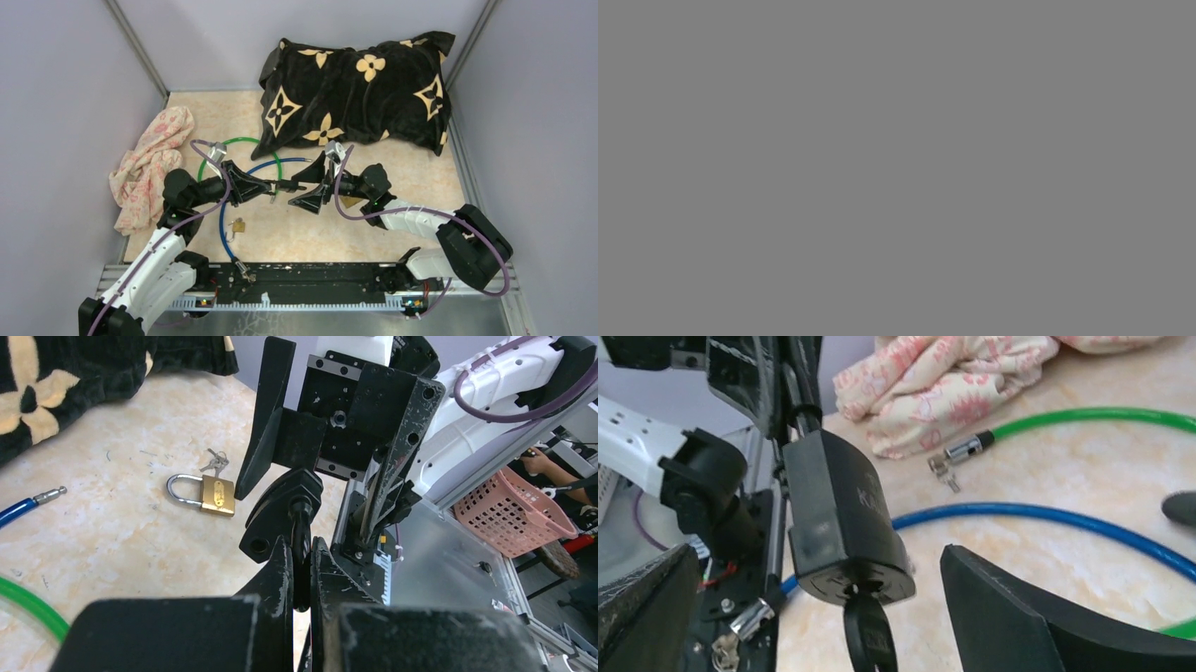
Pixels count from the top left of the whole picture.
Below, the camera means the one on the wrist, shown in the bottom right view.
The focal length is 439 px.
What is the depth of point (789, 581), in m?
0.444
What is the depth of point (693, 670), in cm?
41.5
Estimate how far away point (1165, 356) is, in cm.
52.2
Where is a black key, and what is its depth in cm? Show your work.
Location: (869, 637)
Edges: (847, 647), (891, 637)
Apparent size = sqrt((891 - 847)**2 + (647 - 637)**2) = 45 px
True size ~ 1.3 cm
Distance from the camera = focal length * true size / apparent size = 439 * 1.3 / 45 = 12.7 cm
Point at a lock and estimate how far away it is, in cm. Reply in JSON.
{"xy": [841, 512], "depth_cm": 12.9}
